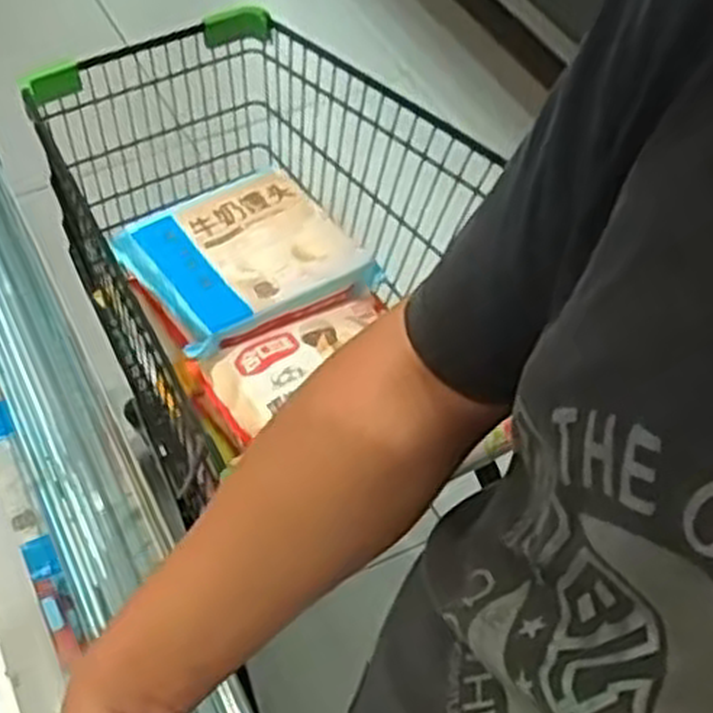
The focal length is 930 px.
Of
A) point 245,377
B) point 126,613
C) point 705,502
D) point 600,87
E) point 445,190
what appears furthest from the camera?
point 445,190

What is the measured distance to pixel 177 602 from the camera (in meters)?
0.46

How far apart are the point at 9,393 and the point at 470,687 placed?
1.16 meters

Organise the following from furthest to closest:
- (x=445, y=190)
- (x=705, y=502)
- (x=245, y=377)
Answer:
(x=445, y=190) → (x=245, y=377) → (x=705, y=502)

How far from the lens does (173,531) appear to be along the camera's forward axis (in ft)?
5.90

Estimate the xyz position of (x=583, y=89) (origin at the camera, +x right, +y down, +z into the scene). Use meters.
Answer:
(0.080, -0.095, 0.355)

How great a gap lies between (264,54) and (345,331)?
0.49 meters

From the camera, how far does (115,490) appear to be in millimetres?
1683

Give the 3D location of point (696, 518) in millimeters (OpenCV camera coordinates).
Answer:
(94, 46, 265)

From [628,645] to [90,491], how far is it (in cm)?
145.5

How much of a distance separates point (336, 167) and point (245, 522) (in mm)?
960

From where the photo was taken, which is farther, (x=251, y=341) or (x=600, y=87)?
(x=251, y=341)

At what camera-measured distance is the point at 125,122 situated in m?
1.36

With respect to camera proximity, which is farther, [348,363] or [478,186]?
[478,186]

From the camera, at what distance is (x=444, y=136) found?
1.16 m

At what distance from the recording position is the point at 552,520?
1.078 ft

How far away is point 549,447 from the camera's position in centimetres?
32.8

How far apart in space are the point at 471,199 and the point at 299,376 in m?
0.31

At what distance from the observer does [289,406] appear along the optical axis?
493 millimetres

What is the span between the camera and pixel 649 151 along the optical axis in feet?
0.99

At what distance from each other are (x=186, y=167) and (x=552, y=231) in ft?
3.86

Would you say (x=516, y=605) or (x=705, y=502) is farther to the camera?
(x=516, y=605)

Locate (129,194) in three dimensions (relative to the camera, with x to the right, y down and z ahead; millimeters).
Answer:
(-349, -244, 1433)
